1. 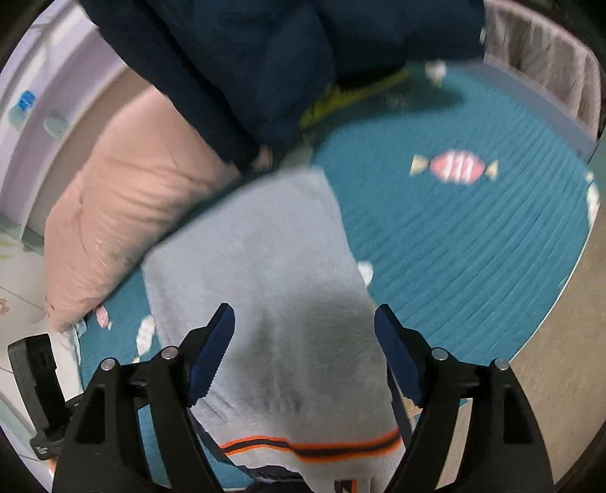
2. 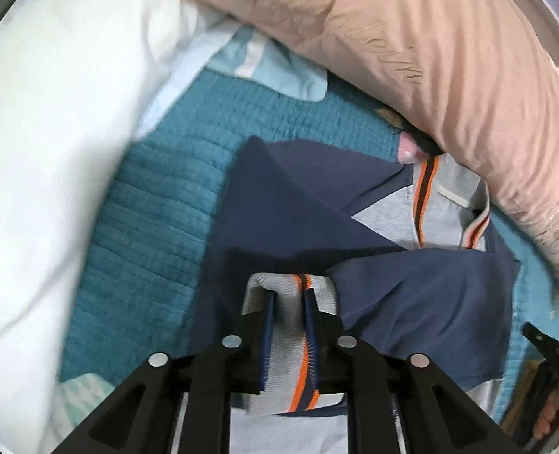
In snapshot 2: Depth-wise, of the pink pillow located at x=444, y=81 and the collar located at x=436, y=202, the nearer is the pink pillow.
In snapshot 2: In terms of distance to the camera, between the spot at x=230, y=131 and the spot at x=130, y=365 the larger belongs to the spot at x=230, y=131.
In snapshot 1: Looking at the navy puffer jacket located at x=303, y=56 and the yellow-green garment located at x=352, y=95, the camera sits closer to the navy puffer jacket.
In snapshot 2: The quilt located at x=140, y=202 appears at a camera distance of 0.158 m.
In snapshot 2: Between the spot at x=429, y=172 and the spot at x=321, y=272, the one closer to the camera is the spot at x=321, y=272.
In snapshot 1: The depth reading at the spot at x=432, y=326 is 0.232 m.
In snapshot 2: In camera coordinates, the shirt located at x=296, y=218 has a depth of 0.165 m.
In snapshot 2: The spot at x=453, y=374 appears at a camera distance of 0.158 m.
